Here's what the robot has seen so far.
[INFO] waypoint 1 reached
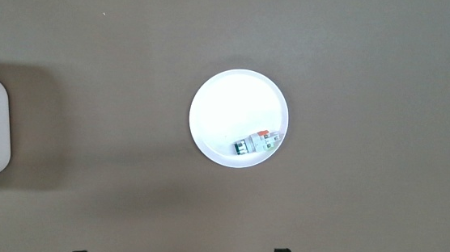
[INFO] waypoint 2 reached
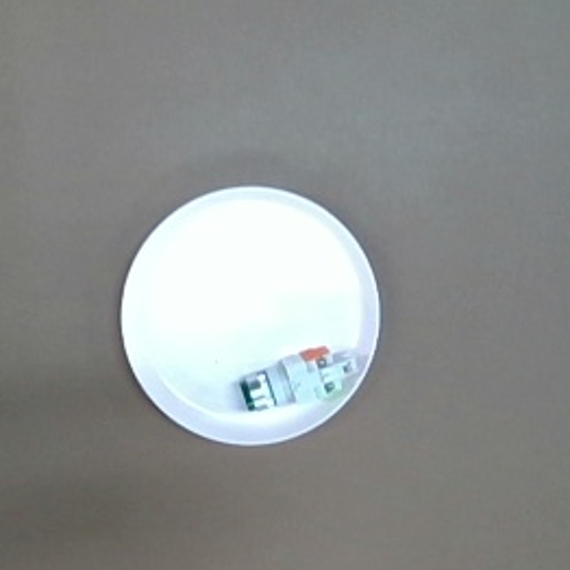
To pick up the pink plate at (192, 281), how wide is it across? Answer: 18.7cm
